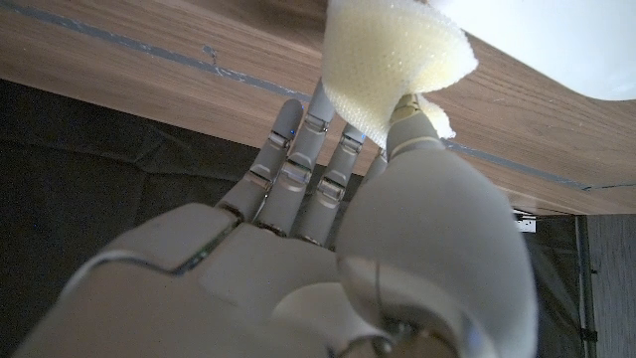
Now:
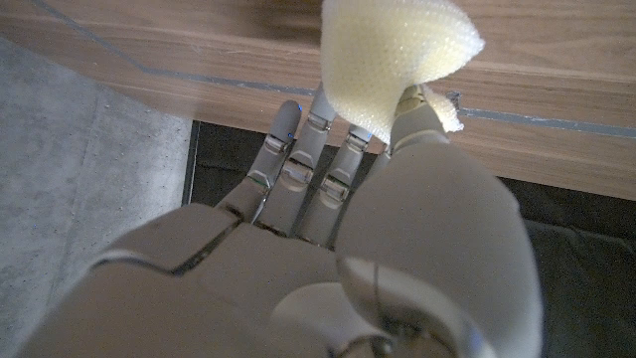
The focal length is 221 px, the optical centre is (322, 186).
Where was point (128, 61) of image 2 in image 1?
out of view
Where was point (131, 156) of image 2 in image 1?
out of view
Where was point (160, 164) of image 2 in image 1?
out of view
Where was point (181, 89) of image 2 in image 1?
out of view
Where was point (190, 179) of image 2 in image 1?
out of view
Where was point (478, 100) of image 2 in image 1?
[233, 62]
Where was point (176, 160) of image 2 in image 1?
out of view
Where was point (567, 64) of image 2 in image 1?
[255, 23]
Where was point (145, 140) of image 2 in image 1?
out of view
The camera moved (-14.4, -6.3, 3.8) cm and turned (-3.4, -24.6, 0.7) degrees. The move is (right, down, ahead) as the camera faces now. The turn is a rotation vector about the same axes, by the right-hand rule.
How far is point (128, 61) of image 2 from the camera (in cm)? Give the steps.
In image 1: out of view, so can't triangulate
Depth ≈ 31.2 cm
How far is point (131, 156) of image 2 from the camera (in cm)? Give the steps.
In image 1: out of view, so can't triangulate
Depth ≈ 52.5 cm
